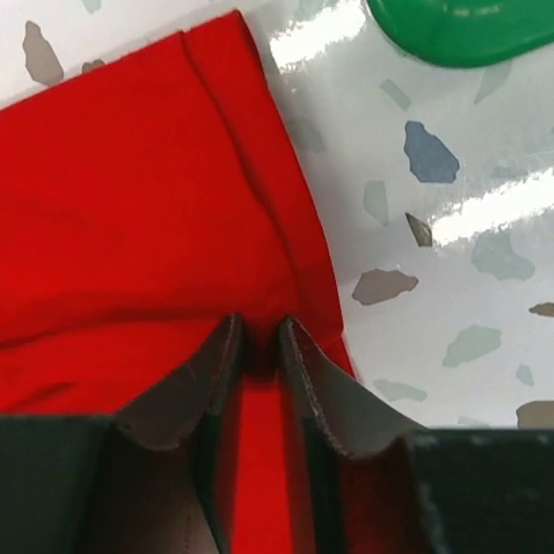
- how much further does the gripper need to advance to be level with the red cloth @ (x=34, y=263)
- 0.041 m
- How far do the fingertips need to slide left or right to match up with the red cloth @ (x=34, y=263)?
- left by 0.081 m
